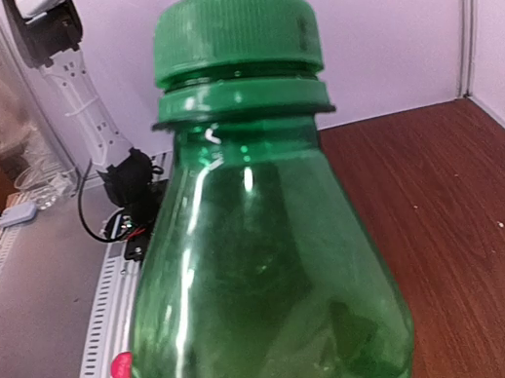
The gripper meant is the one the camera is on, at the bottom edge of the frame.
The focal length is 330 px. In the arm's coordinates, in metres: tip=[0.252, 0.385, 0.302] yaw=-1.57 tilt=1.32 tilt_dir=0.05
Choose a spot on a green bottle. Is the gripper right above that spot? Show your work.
Green bottle: at (266, 283)
Spot straight below the gripper: (276, 360)
Error right in the image ≈ 0.009 m, after correcting for the viewing angle (in raw pixels, the point is left of the landing spot)
Error up in the image ≈ -0.007 m, after correcting for the viewing angle (in raw pixels, the point is above the landing spot)
Image right, in the arm's axes = (cos(yaw), sin(yaw)) = (cos(-1.57), sin(-1.57)) = (0.001, -1.000)
Image up, in the arm's axes = (-sin(yaw), cos(yaw)) = (1.000, 0.001)
Move = error right × image right + error up × image up = 0.009 × (0.001, -1.000) + (-0.007) × (1.000, 0.001) = (-0.007, -0.009) m
Target = tip + move = (0.252, 0.385) + (-0.007, -0.009) = (0.245, 0.376) m
Distance to move = √((-0.007)² + (-0.009)²) = 0.011 m
Lined up (within 0.02 m)? 0.011 < 0.02, so yes
